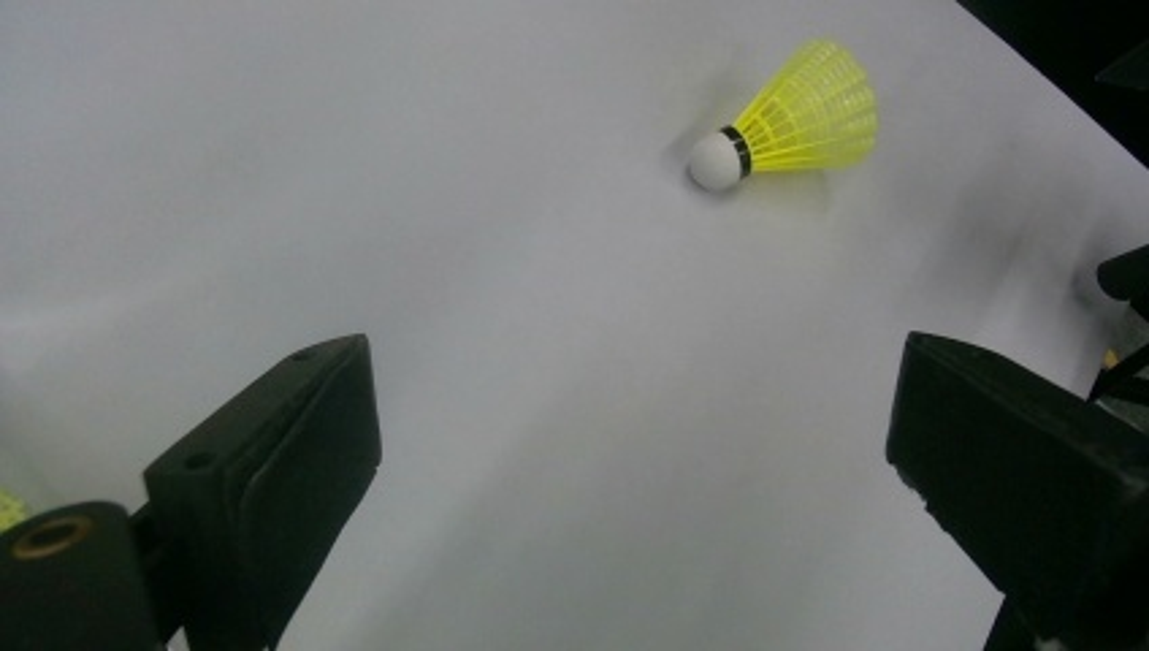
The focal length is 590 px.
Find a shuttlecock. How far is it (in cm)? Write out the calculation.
Location: (792, 115)
Opposite edges: (754, 95), (820, 167)
Apparent size = sqrt((820 - 754)**2 + (167 - 95)**2) = 98 px
Real size ~ 4.7 cm
Distance = focal length * real size / apparent size = 590 * 4.7 / 98 = 28.3 cm
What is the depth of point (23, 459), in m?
0.182
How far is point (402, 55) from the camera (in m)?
0.270
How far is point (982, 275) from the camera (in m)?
0.323
